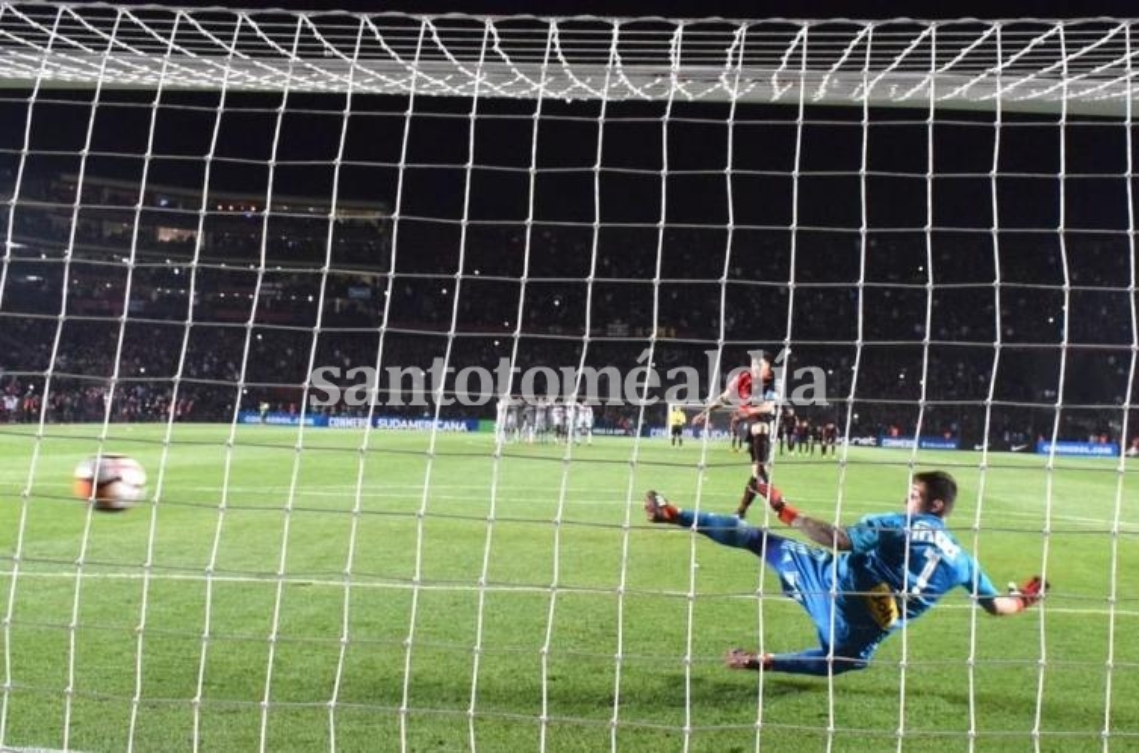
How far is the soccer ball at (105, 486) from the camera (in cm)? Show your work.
Endpoints: (73, 483), (146, 483)
Real size ≈ 32.2 cm
Size in pixels = 146 - 73 = 73 px
Focal length ≈ 1060 px
Distance from the camera = focal length · real size / size in pixels = 1060 · 32.2 / 73 = 467.6 cm
